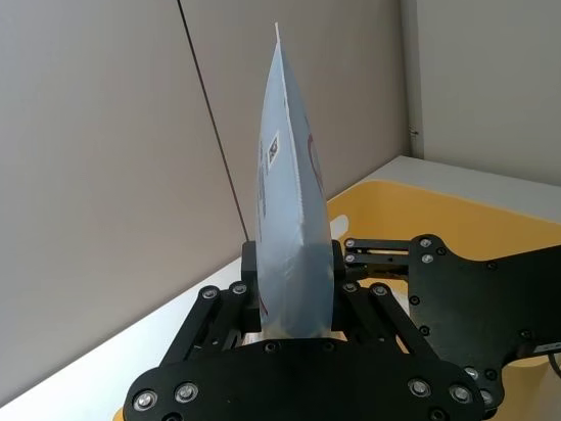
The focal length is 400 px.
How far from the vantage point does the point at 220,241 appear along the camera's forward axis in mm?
671

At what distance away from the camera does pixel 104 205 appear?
512 millimetres

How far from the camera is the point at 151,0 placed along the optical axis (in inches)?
18.77

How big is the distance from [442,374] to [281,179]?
0.244 feet

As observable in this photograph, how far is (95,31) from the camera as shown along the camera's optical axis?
0.445 meters

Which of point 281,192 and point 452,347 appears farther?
point 452,347

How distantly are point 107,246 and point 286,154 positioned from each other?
464 millimetres

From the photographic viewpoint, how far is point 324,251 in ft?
0.431

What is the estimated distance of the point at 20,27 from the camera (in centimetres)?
39.7

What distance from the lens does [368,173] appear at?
88.2cm

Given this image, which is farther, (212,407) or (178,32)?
(178,32)

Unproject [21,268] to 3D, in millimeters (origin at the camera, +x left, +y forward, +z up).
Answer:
(300, 460, -67)

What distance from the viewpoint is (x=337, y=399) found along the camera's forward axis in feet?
0.337

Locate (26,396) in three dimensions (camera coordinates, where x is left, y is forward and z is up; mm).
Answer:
(318, 495, -233)

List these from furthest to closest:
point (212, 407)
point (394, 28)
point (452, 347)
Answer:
point (394, 28) > point (452, 347) > point (212, 407)

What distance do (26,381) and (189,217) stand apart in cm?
29.6

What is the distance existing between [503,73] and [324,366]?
2.402 ft

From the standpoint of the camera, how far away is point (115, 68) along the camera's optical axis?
0.473 m

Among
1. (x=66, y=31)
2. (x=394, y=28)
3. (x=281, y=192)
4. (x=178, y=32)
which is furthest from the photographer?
(x=394, y=28)

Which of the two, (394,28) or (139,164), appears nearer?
(139,164)

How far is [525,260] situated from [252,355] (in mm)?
138

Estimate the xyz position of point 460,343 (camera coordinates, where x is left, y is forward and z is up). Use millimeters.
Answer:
(-75, 169, -56)

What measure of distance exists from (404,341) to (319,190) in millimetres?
57
